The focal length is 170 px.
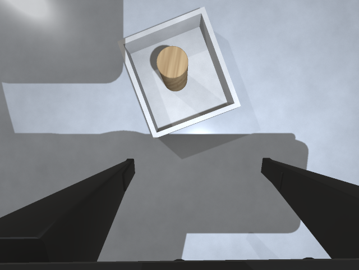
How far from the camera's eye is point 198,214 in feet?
0.824

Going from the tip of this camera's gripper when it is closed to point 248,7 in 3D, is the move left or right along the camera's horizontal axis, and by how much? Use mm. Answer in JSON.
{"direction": "right", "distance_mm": 84}

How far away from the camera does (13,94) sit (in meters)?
0.255

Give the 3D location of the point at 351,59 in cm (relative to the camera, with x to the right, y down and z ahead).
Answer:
(24.8, -10.8, 24.0)

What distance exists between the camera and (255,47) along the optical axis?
9.58 inches

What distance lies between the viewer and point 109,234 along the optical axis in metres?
0.256

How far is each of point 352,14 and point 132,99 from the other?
0.340 metres

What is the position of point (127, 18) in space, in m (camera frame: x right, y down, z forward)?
(-0.076, -0.172, 0.248)

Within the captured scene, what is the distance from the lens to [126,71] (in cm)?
25.0

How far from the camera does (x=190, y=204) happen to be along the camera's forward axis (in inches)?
9.89

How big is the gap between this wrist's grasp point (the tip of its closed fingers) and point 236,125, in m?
0.132

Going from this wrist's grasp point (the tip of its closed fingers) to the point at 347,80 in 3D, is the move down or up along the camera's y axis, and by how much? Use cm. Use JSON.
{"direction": "up", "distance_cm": 10.4}

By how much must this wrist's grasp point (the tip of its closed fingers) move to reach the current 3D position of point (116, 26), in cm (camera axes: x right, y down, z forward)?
(-11.0, -18.7, 10.7)

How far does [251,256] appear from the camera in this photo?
25.0 centimetres

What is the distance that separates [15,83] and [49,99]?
5.9 centimetres

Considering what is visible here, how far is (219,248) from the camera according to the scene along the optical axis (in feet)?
0.825

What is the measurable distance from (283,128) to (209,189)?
0.466 ft

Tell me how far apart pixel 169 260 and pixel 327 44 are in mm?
393

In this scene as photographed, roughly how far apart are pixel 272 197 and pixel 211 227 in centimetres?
10.1

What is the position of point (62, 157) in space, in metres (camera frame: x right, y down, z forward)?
(-0.180, 0.034, 0.255)

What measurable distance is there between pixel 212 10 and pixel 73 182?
33.0 centimetres

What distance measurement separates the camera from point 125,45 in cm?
22.2
